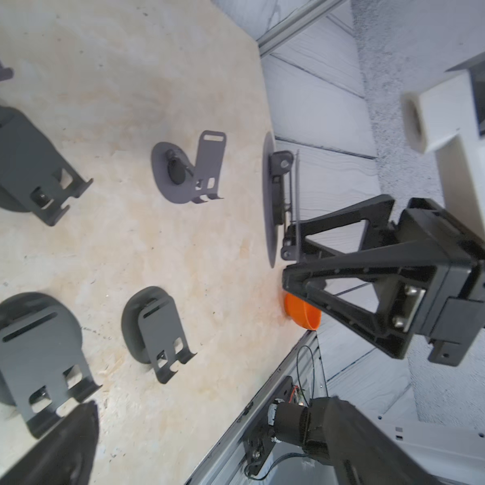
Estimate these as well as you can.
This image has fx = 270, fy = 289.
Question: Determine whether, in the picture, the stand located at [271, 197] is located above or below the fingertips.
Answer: The stand located at [271, 197] appears above the fingertips in the picture.

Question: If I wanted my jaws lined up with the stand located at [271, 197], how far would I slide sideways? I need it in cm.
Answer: Lining my fingers up with the stand located at [271, 197] takes a sideways move of 4.3 cm right.

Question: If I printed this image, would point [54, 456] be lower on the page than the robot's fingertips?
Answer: Yes.

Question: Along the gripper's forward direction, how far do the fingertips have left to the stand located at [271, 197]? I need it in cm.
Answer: The approach-axis offset between the TCP and the stand located at [271, 197] is 11.2 cm.

